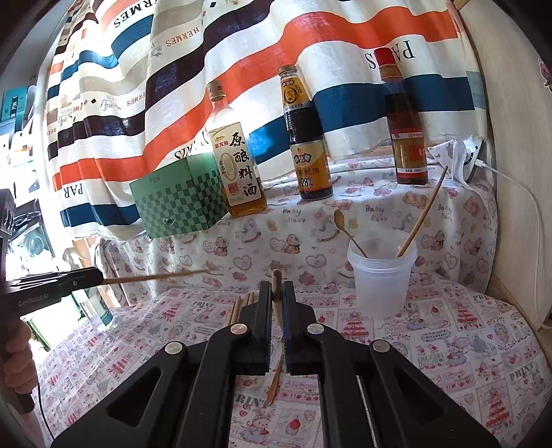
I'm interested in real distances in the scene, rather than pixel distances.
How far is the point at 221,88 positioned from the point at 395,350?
1.341 ft

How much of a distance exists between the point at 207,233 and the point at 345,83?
13.71 inches

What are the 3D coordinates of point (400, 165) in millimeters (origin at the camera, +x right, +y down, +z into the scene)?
(215, -117, 310)

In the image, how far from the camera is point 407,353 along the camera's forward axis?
0.188 m

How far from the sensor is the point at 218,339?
0.240 feet

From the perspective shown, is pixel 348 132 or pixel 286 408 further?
pixel 348 132

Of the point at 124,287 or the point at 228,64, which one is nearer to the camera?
the point at 228,64

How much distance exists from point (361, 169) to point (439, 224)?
0.636 ft

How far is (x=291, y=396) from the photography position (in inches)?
7.19

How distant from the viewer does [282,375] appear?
21.5 centimetres

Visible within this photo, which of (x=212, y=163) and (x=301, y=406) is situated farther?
(x=212, y=163)

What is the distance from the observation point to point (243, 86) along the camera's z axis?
1.054 ft

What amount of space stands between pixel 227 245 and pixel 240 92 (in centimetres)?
29.1

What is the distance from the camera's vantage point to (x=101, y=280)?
0.168 metres

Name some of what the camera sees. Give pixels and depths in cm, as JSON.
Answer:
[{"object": "translucent plastic cup", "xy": [381, 276], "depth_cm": 22.6}, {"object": "wooden spoon", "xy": [275, 383], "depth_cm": 20.5}]

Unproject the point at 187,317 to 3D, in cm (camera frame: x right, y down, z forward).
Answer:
(-17.0, 16.4, 35.9)

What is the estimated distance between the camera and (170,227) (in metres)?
0.382

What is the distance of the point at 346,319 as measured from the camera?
27.9 cm
